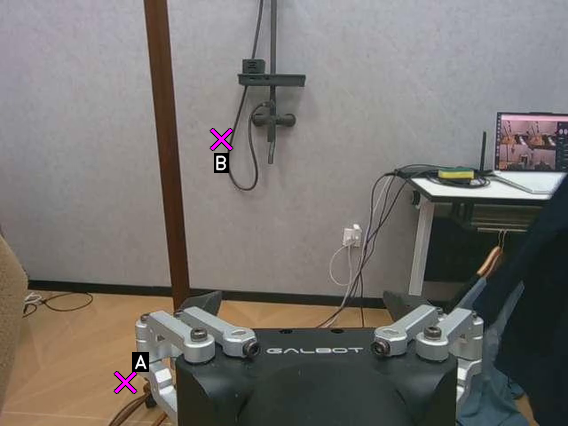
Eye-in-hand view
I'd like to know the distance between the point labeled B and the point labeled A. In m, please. 1.07 metres
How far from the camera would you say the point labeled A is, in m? 1.32 metres
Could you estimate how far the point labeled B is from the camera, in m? 1.60 metres
